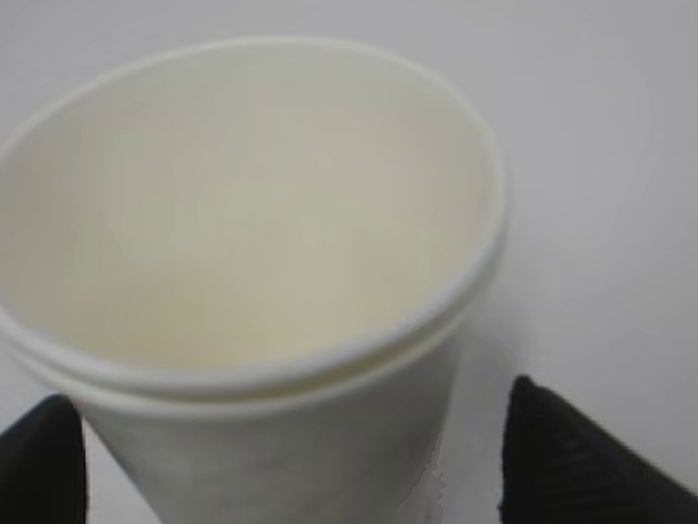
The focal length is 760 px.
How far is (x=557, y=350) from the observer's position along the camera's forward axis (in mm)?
185

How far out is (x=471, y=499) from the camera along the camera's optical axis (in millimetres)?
158

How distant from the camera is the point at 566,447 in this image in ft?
0.330

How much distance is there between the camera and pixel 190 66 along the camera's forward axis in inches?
4.87

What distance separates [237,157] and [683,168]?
15.2 cm

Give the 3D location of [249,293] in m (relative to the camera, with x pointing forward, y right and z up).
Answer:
(0.147, -0.019, -0.006)

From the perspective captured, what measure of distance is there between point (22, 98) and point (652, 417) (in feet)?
0.800

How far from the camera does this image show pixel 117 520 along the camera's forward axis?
0.160m

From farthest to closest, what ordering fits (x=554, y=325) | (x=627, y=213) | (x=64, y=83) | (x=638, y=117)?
(x=64, y=83) > (x=638, y=117) > (x=627, y=213) > (x=554, y=325)

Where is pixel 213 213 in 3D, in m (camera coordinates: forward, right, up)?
(0.136, -0.024, 0.009)

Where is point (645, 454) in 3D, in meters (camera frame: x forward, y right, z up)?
(0.164, 0.062, -0.040)

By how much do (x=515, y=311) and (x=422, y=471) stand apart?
0.186 ft

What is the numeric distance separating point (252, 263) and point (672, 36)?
20.9 cm

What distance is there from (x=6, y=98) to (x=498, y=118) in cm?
18.4

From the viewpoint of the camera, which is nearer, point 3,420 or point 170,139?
point 170,139

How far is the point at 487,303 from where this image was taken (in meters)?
0.197

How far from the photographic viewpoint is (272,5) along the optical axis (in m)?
0.327

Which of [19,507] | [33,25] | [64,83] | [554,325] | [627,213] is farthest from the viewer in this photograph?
[33,25]

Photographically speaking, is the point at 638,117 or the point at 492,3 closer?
the point at 638,117

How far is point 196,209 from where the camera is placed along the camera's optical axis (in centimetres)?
13.4

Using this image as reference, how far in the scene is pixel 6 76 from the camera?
0.301 m

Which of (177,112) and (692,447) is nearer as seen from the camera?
(177,112)

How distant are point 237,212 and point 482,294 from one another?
3.16 inches
